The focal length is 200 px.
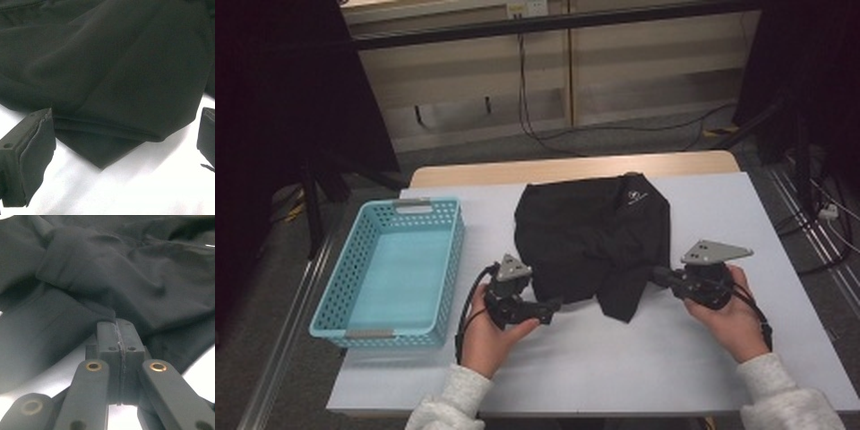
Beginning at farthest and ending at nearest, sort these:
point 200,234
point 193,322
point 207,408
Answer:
point 200,234 → point 193,322 → point 207,408

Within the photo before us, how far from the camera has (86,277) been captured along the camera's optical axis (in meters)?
0.147

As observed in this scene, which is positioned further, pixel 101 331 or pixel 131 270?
pixel 131 270

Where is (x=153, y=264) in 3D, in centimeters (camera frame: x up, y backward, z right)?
(6.0, -20.5, 4.7)

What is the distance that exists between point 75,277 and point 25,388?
8.6 cm

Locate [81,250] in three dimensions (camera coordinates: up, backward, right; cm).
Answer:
(5.9, -16.0, -2.2)

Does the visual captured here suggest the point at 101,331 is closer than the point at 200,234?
Yes

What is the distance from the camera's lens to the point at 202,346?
15.7 cm

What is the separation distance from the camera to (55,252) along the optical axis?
0.515ft

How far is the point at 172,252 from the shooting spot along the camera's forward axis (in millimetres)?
216

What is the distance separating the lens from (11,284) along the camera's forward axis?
15.3 centimetres

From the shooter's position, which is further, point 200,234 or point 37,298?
point 200,234

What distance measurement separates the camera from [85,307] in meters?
0.139

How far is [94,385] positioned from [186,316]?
0.420 ft

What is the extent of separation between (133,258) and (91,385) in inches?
6.81

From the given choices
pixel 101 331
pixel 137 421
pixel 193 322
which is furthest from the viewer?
pixel 193 322

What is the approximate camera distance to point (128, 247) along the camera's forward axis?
0.720 feet

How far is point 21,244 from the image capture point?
0.165m

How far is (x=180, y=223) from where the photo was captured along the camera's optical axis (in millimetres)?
239

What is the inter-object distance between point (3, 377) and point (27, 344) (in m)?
0.024

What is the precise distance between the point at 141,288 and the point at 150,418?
0.385 ft

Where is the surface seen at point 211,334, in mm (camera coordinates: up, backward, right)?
(-10, -168, 86)
